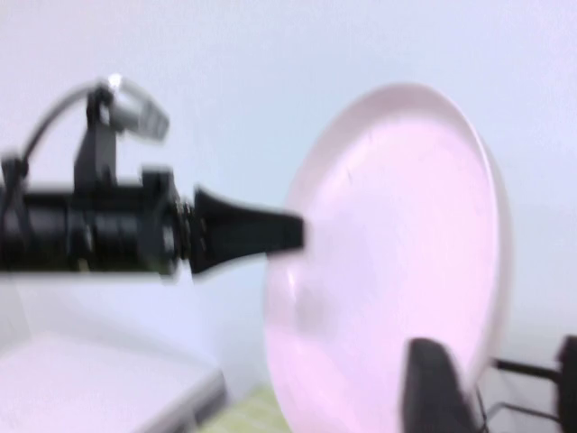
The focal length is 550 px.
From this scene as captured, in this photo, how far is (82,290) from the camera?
3.326ft

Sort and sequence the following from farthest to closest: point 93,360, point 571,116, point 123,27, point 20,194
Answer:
point 93,360 > point 123,27 > point 571,116 > point 20,194

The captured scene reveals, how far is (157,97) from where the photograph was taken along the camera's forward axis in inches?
29.00

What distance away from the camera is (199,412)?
0.80 m

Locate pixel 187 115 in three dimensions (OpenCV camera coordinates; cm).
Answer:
(-13.1, -14.8, 72.1)

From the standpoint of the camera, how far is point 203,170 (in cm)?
74.5

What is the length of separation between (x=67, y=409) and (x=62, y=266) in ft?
2.04

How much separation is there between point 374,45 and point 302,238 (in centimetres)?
26.4

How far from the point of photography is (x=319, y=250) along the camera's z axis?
1.195 feet

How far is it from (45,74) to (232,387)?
1.834ft

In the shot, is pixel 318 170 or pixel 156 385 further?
pixel 156 385

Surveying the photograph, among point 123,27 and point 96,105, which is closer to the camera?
point 96,105

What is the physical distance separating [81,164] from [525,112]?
0.36m

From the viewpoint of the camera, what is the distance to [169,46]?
0.69m

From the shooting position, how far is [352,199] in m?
0.34

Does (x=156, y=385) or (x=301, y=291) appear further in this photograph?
(x=156, y=385)

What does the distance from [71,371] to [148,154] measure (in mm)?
407

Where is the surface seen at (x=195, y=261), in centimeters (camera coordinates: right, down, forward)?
(-5.4, 1.9, 32.2)

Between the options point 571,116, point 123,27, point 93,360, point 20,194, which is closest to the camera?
point 20,194

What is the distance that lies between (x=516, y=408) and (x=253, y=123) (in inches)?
17.19

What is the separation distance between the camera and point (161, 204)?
0.31 meters

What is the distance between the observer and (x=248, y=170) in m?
0.70

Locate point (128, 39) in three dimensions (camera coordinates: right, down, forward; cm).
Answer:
(-20.8, -24.9, 72.5)
